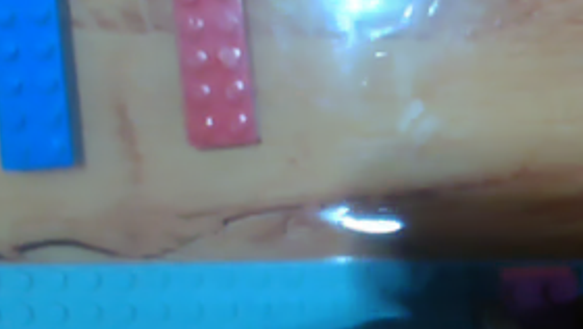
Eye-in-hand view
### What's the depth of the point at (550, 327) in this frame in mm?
around 193 mm

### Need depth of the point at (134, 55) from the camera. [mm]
around 233 mm

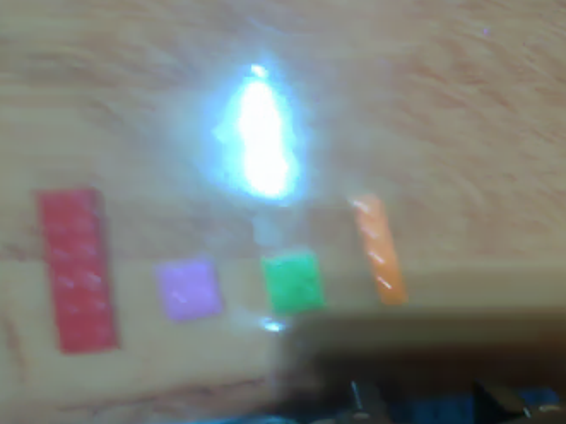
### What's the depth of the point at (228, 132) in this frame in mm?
around 241 mm

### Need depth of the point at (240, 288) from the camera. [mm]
around 240 mm

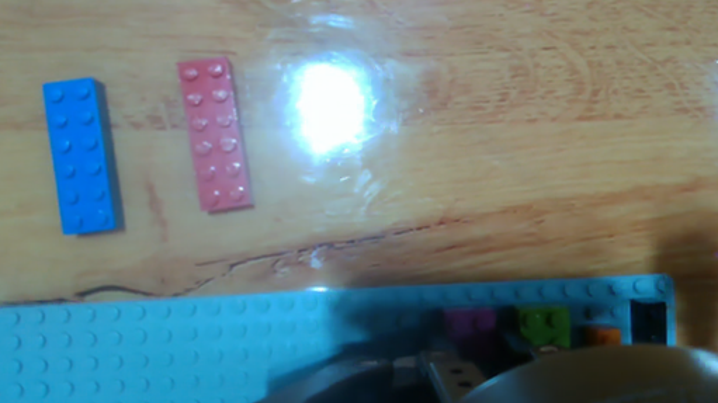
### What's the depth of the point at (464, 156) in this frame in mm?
around 216 mm

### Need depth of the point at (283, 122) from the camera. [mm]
around 214 mm

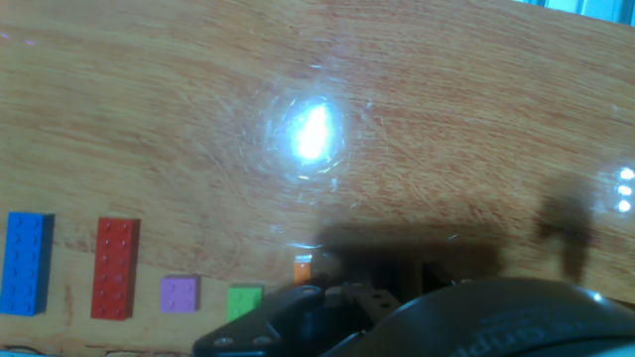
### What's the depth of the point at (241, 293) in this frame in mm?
around 216 mm

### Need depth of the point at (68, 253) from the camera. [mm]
around 221 mm

